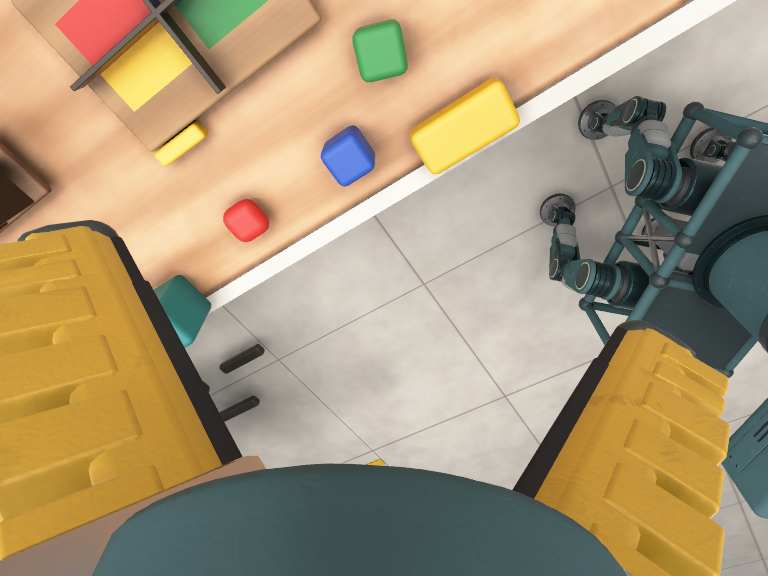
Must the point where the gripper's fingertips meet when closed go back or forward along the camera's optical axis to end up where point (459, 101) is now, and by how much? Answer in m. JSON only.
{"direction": "forward", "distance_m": 0.339}

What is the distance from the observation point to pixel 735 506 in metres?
2.195

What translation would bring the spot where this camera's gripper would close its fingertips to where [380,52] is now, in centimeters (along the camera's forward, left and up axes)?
(30.0, 0.0, 21.4)

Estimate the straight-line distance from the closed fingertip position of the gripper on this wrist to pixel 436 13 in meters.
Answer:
0.408

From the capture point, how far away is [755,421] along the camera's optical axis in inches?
24.16

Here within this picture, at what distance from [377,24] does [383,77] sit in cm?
4.2

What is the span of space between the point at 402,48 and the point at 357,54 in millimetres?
40

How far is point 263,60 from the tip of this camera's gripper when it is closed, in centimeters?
40.2

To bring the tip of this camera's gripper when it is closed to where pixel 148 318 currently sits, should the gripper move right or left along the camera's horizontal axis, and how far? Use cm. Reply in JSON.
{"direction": "left", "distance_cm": 3.8}

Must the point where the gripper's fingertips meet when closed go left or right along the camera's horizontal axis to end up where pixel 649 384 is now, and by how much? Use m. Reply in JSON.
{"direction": "right", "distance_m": 0.054}

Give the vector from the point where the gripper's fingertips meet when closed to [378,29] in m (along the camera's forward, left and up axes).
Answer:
(0.292, 0.002, 0.230)

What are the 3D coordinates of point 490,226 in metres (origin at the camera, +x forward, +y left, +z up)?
(1.406, -0.312, 0.180)

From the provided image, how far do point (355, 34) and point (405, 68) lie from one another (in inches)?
2.02

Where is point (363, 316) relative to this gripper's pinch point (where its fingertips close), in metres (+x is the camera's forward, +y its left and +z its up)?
(1.478, 0.065, -0.086)

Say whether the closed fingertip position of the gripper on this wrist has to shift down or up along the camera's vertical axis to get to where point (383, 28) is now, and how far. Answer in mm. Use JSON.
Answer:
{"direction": "up", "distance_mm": 230}

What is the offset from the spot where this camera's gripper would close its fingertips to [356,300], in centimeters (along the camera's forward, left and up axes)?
(144.2, 8.6, -3.2)

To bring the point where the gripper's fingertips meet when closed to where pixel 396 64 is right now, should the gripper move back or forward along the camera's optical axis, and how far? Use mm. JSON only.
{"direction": "forward", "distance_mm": 306}

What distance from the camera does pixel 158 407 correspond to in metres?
0.066

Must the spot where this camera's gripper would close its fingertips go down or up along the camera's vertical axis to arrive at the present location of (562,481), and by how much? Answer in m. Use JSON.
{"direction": "down", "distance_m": 0.020}

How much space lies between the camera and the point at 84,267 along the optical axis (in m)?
0.087
